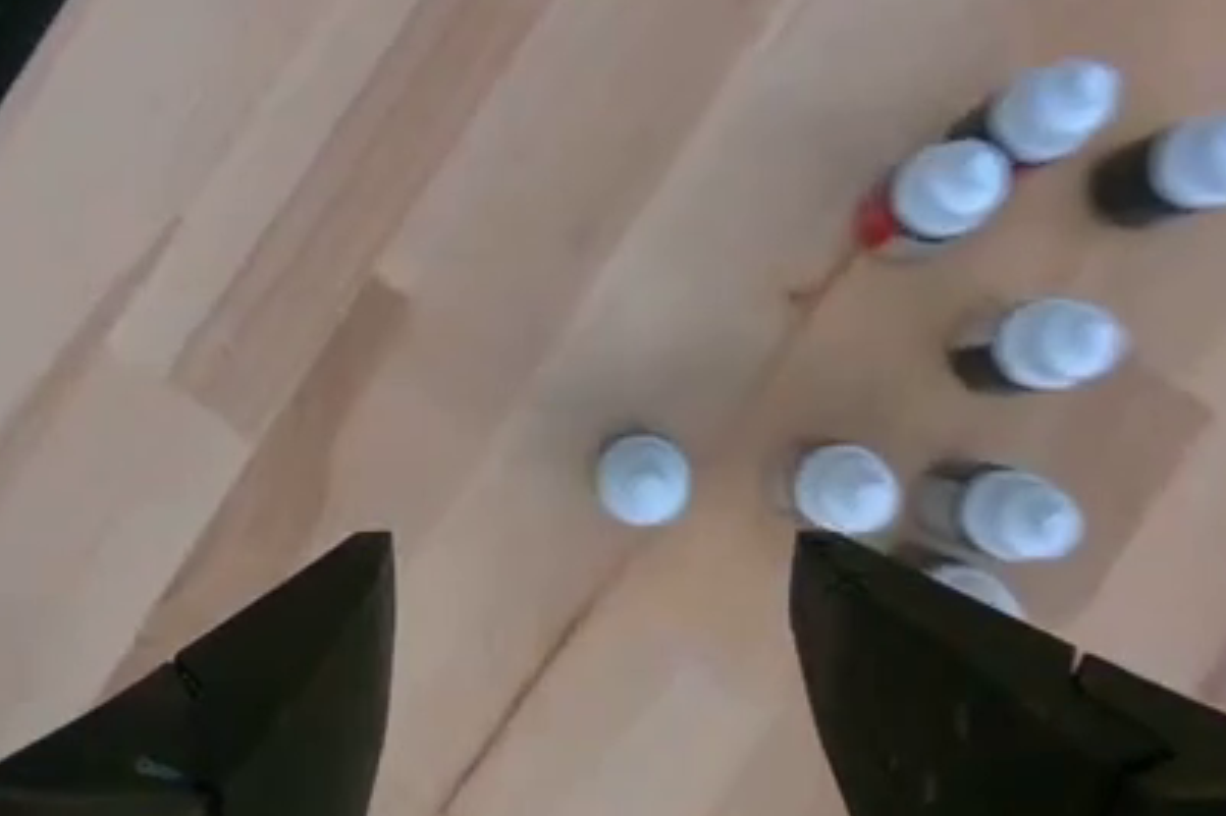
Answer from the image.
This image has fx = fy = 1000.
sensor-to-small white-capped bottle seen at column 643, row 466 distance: 19 cm
